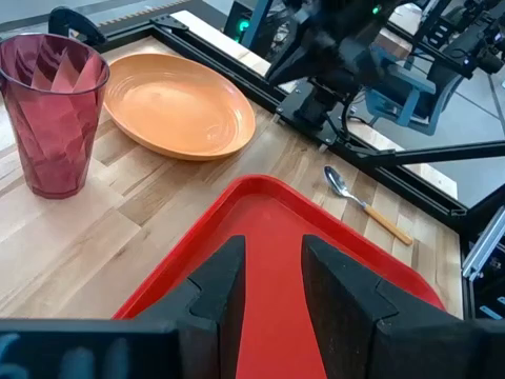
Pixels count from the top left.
> Determine the physical width of the cup. (Unit: inches) Roughly is fine.
3 inches or so.
> From the image, estimate how long the cup really is. (Unit: inches) Roughly is fine.
Approximately 6 inches.
> Depth estimate for the cup, please. (Unit: inches) Roughly is fine.
13 inches, roughly.
